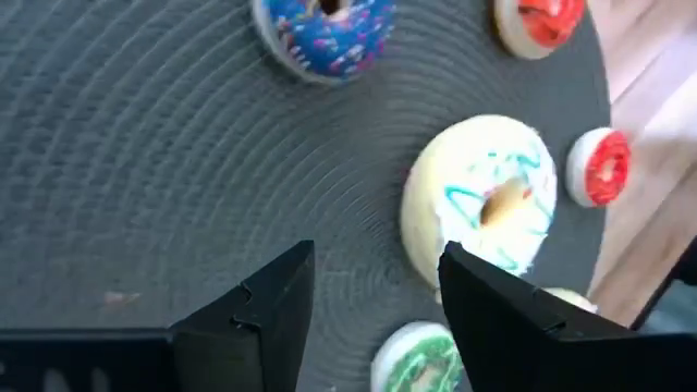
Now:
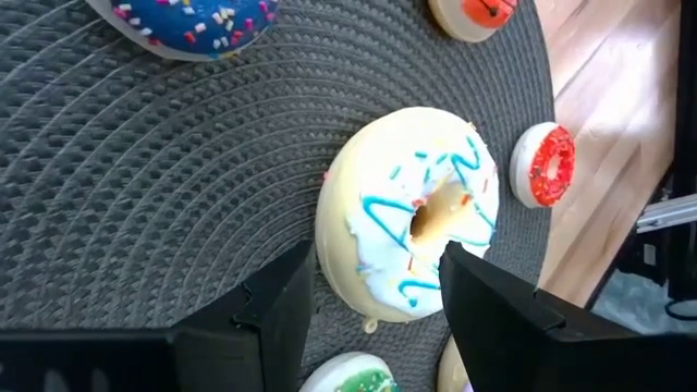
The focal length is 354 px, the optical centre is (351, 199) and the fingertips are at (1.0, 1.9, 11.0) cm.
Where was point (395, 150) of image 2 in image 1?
[470, 150]
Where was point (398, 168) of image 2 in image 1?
[473, 164]
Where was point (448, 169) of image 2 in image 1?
[514, 166]
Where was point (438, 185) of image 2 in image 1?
[505, 180]
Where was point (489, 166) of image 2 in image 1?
[549, 165]
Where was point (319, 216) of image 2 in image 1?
[405, 202]
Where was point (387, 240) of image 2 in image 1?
[463, 224]
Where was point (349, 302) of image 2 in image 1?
[426, 275]
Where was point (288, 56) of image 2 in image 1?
[387, 76]
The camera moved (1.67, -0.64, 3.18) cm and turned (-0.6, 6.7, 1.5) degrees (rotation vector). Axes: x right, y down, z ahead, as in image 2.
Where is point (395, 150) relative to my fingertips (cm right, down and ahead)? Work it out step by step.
In image 1: (470, 150)
Lens distortion: small
Corrected for the turn = (470, 150) rotated by (0.6, -6.7, -1.5) degrees = (424, 145)
Disparity in x = 424 - 395 = 29 px
Pixels from centre = 424 - 351 = 73 px
Depth = (focal length * move right - pixels from centre * move ahead) / disparity = (354 * 1.67 - 73 * 3.18) / 29 = (591.18 - 232.14) / 29 = 359.04 / 29 = 12.4 cm
Right of the camera = (x - centre x) * depth / focal length = (395 - 351) * 12.4 / 354 = 1.5 cm
Down from the camera = (y - centre y) * depth / focal length = (150 - 199) * 12.4 / 354 = -1.7 cm
Offset = (right, down, depth) - fingertips = (1.5, -1.7, 12.4) - (1.0, 1.9, 11.0) = (0.5, -3.6, 1.4) cm
Between the fingers? no
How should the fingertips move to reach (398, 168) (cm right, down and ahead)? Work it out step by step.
In image 1: (473, 164)
Lens distortion: small
Corrected for the turn = (473, 164) rotated by (0.6, -6.7, -1.5) degrees = (427, 159)
Disparity in x = 427 - 398 = 29 px
Pixels from centre = 427 - 351 = 76 px
Depth = (focal length * move right - pixels from centre * move ahead) / disparity = (354 * 1.67 - 76 * 3.18) / 29 = (591.18 - 241.68) / 29 = 349.5 / 29 = 12.1 cm
Right of the camera = (x - centre x) * depth / focal length = (398 - 351) * 12.1 / 354 = 1.6 cm
Down from the camera = (y - centre y) * depth / focal length = (168 - 199) * 12.1 / 354 = -1.1 cm
Offset = (right, down, depth) - fingertips = (1.6, -1.1, 12.1) - (1.0, 1.9, 11.0) = (0.6, -3.0, 1.1) cm
Between the fingers? no
